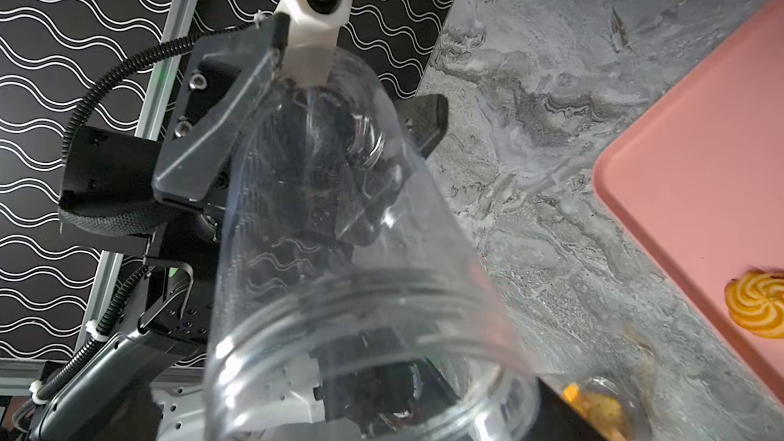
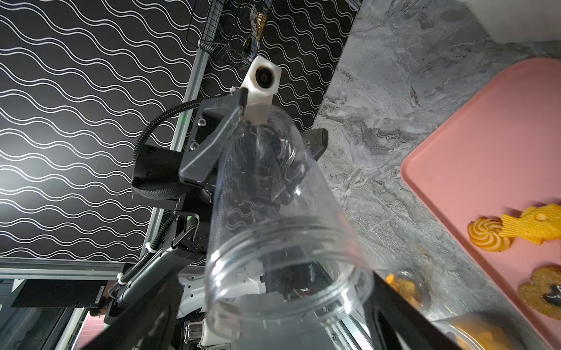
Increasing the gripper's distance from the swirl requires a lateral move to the left.
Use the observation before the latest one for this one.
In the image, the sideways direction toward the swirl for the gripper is right.
